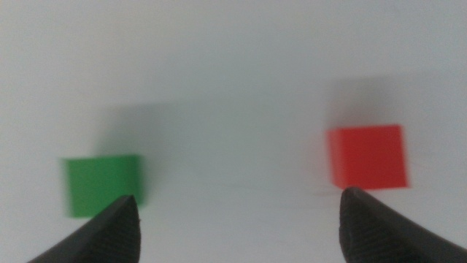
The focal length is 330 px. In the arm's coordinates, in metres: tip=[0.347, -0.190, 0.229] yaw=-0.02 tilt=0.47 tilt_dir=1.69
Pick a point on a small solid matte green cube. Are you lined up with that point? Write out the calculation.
Small solid matte green cube: pixel (104, 177)
Going straight down, the gripper lands at: (256, 179)
Gap right in the picture ≈ -0.123 m
Gap up in the picture ≈ 0.010 m
Picture right, in the arm's axes = (cos(yaw), sin(yaw)) = (cos(-0.02), sin(-0.02)) = (1.000, -0.020)
Picture up, in the arm's axes = (-sin(yaw), cos(yaw)) = (0.020, 1.000)
Move = gap right × picture right + gap up × picture up = -0.123 × (1.000, -0.020) + 0.010 × (0.020, 1.000) = (-0.123, 0.012) m
Goal = tip + move = (0.347, -0.190) + (-0.123, 0.012) = (0.224, -0.178) m
Length of the move = √((-0.123)² + 0.012²) = 0.124 m
Lined up (within 0.02 m)? 0.124 ≥ 0.02, so no
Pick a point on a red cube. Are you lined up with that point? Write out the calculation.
Red cube: pixel (365, 147)
Going straight down, the gripper lands at: (256, 179)
Gap right in the picture ≈ 0.083 m
Gap up in the picture ≈ 0.024 m
Picture right, in the arm's axes = (cos(yaw), sin(yaw)) = (cos(-0.02), sin(-0.02)) = (1.000, -0.020)
Picture up, in the arm's axes = (-sin(yaw), cos(yaw)) = (0.020, 1.000)
Move = gap right × picture right + gap up × picture up = 0.083 × (1.000, -0.020) + 0.024 × (0.020, 1.000) = (0.083, 0.022) m
Goal = tip + move = (0.347, -0.190) + (0.083, 0.022) = (0.430, -0.168) m
Length of the move = √(0.083² + 0.022²) = 0.086 m
Lined up (within 0.02 m)? 0.086 ≥ 0.02, so no
